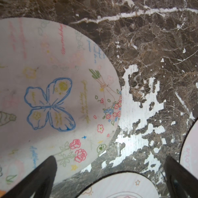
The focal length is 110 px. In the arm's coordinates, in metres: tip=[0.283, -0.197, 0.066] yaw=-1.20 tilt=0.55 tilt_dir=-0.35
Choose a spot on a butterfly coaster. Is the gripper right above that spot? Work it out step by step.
Butterfly coaster: at (40, 94)
Spot straight below the gripper: (95, 137)
Offset right in the picture ≈ -0.060 m
Offset up in the picture ≈ 0.053 m
Picture right, in the arm's axes = (cos(yaw), sin(yaw)) = (cos(-1.20), sin(-1.20)) = (0.362, -0.932)
Picture up, in the arm's axes = (-sin(yaw), cos(yaw)) = (0.932, 0.362)
Move = offset right × picture right + offset up × picture up = -0.060 × (0.362, -0.932) + 0.053 × (0.932, 0.362) = (0.028, 0.075) m
New position = tip + move = (0.283, -0.197) + (0.028, 0.075) = (0.311, -0.122) m
Length of the move = √(0.028² + 0.075²) = 0.080 m
Lined up (within 0.02 m)? 0.080 ≥ 0.02, so no
